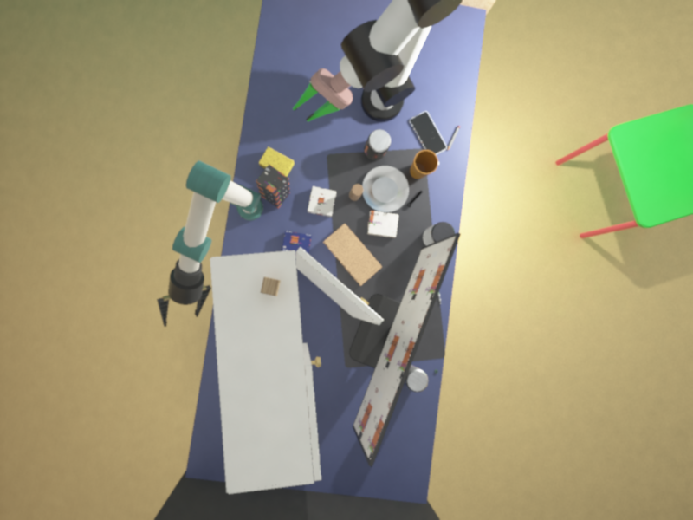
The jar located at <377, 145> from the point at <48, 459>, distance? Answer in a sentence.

The vector from the jar located at <377, 145> to the point at <48, 459> has a length of 195 cm.

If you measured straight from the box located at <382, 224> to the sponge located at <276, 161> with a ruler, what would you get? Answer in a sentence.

Taking depth into account, the box located at <382, 224> and the sponge located at <276, 161> are 38 cm apart.

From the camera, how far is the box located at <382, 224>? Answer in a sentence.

The range from the camera to the box located at <382, 224> is 161 cm.

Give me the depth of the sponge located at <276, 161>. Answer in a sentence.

The sponge located at <276, 161> lies at roughly 158 cm from the camera.

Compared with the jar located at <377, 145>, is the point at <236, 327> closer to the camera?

Yes

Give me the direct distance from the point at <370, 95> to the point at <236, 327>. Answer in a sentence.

The segment joining the point at <370, 95> and the point at <236, 327> has a length of 93 cm.

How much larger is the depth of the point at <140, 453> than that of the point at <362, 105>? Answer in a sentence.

Along the optical axis, the point at <140, 453> lies beyond the point at <362, 105> by 61 cm.

